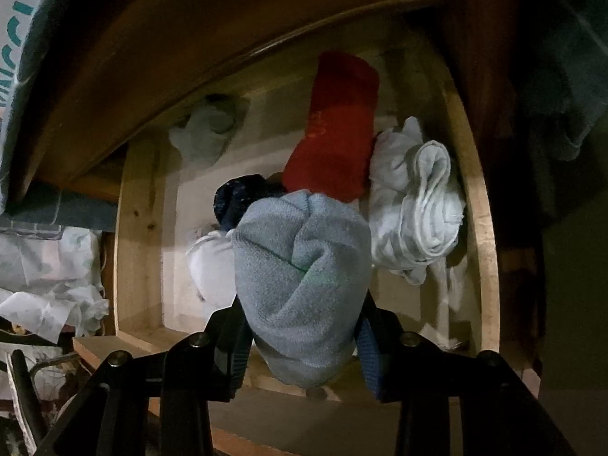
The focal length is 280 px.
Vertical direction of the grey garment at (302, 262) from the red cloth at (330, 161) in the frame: down
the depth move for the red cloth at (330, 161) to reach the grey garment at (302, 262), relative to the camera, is closer
